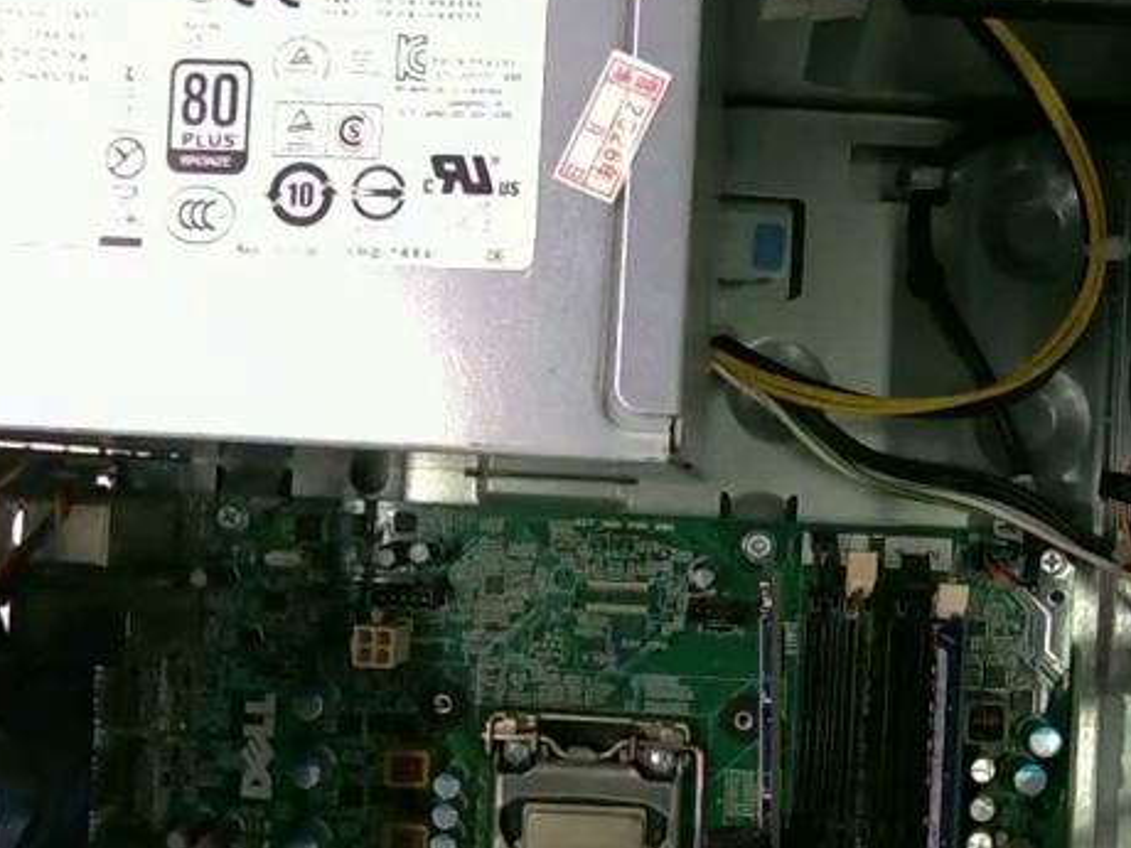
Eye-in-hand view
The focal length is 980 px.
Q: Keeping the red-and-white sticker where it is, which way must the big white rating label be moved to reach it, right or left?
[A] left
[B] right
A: B
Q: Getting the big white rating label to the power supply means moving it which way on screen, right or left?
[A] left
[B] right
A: B
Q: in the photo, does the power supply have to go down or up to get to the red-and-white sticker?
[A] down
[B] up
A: B
